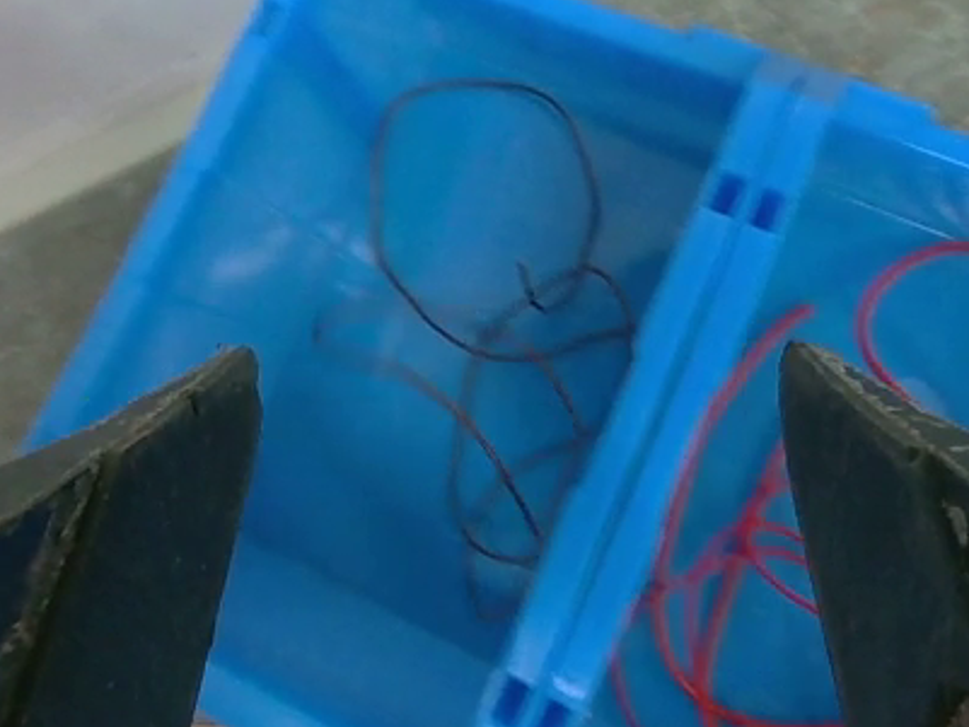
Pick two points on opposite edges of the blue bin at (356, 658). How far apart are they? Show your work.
Real size ~ 14.8 cm
Opposite edges: (126, 260), (640, 458)
Apparent size = sqrt((640 - 126)**2 + (458 - 260)**2) = 551 px
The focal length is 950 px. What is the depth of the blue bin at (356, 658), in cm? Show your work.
Distance from the camera = focal length * real size / apparent size = 950 * 14.8 / 551 = 25.5 cm
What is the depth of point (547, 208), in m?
0.357
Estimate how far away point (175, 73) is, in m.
0.394
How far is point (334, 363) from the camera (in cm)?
35.6
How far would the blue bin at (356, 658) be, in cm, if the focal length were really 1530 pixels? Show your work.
Distance from the camera = focal length * real size / apparent size = 1530 * 14.8 / 551 = 41.1 cm
